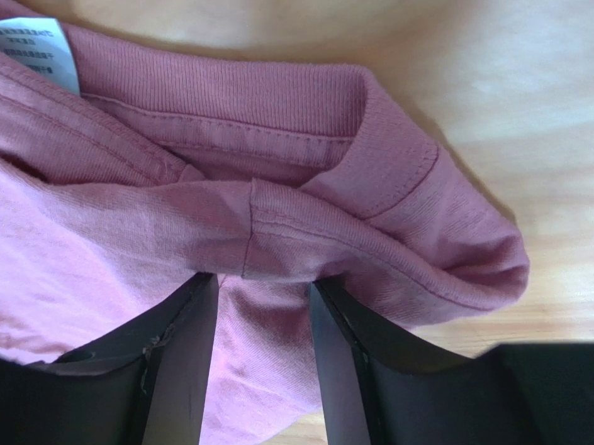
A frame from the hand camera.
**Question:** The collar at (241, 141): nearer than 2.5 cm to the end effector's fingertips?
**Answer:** No

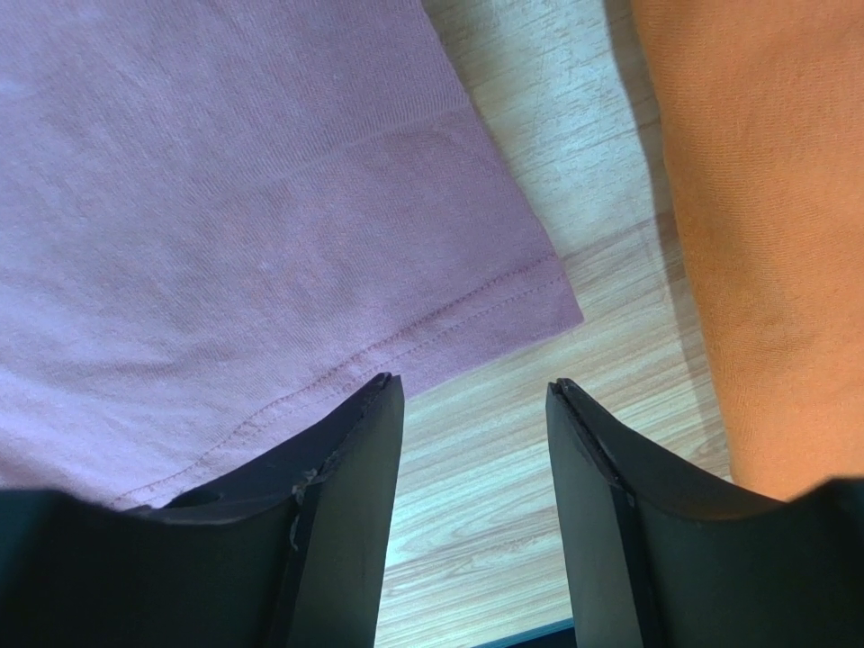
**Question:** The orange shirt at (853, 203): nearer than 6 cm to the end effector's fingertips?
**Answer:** No

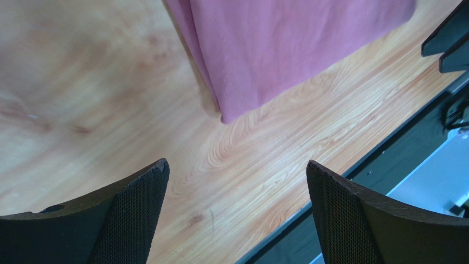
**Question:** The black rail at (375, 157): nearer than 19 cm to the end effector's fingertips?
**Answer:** No

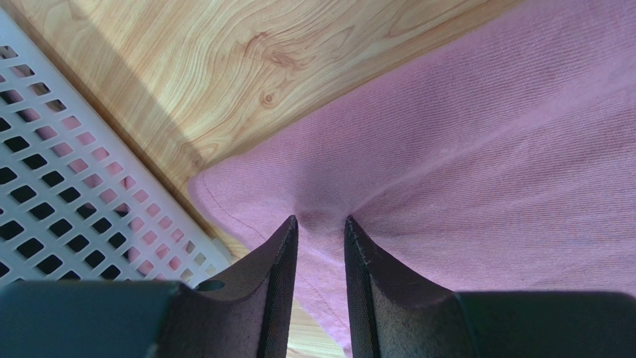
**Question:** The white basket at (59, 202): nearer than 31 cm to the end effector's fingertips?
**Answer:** Yes

